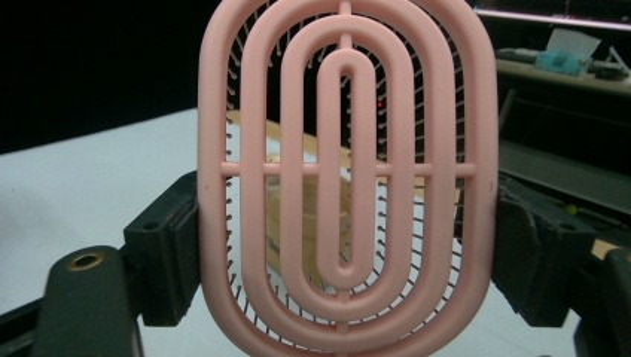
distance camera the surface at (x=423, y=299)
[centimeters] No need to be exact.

7

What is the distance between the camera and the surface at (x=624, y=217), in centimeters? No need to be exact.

158

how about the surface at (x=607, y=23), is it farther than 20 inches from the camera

yep

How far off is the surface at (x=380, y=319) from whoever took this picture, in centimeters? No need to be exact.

8

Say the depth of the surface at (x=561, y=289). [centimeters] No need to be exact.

6

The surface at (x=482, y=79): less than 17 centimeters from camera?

yep

